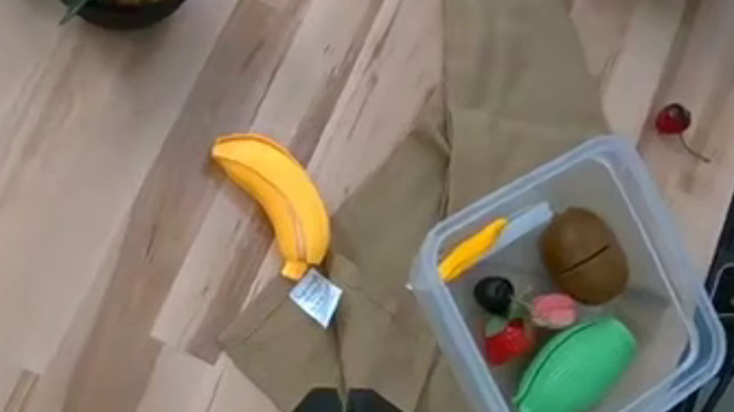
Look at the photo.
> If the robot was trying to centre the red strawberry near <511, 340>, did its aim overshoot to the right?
no
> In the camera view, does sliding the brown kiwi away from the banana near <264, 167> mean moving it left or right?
right
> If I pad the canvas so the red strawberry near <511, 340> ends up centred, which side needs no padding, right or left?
left
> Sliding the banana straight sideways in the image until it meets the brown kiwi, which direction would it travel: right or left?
right
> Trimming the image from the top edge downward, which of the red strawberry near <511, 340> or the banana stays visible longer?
the red strawberry
